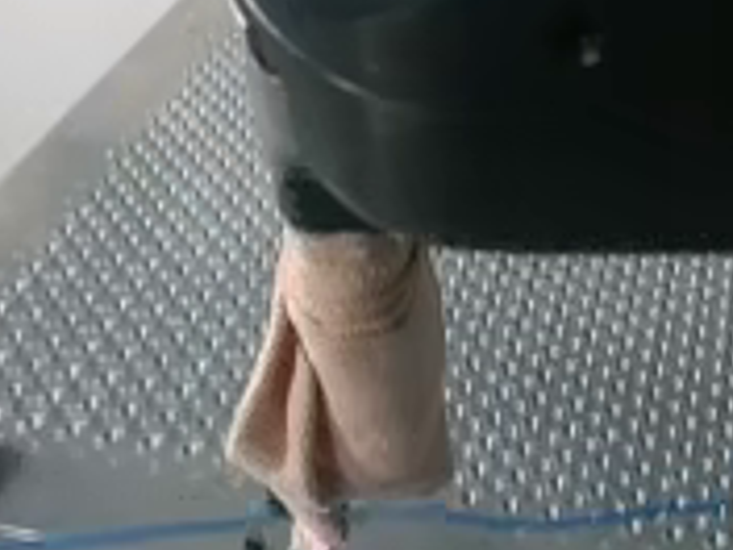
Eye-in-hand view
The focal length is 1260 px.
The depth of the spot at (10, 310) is 0.73m.
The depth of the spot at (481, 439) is 0.64m.
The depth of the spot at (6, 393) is 0.67m.
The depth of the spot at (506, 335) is 0.70m.
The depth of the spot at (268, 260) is 0.77m.
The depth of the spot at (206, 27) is 1.02m.
